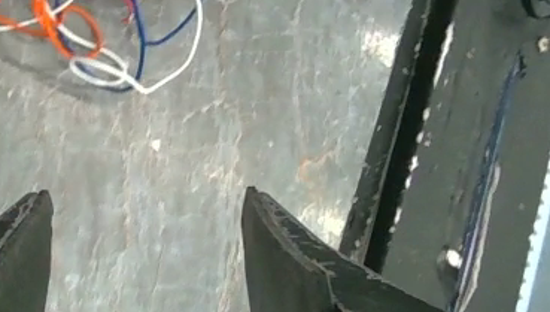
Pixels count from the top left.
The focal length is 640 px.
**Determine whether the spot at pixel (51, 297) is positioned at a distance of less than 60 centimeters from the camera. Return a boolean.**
True

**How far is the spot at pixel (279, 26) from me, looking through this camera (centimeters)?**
35.0 centimeters or so.

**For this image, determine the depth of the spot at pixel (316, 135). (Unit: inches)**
The camera is 14.3 inches from the spot at pixel (316, 135).

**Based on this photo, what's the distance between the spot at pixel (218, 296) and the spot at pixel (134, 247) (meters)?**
My estimate is 0.053 meters.

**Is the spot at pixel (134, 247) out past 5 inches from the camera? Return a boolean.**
True

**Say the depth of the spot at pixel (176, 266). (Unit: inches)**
The depth is 12.3 inches.

